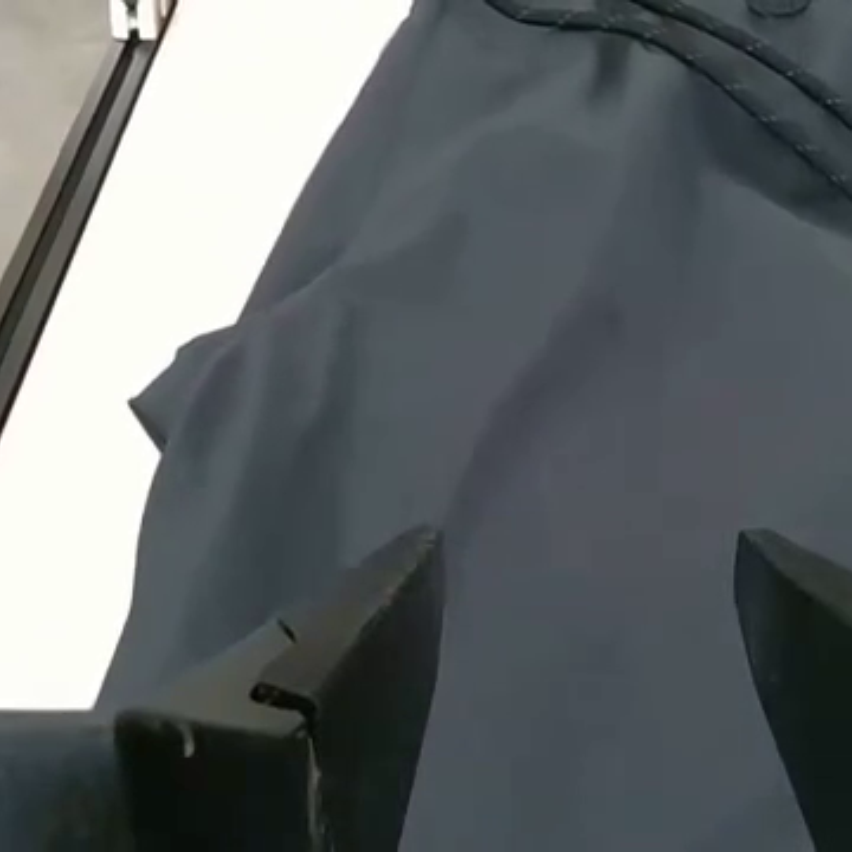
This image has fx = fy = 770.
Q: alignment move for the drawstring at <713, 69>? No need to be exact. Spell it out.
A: Three inches to the right, then three inches up
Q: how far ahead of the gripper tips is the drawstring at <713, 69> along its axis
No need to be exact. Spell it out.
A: Nine inches
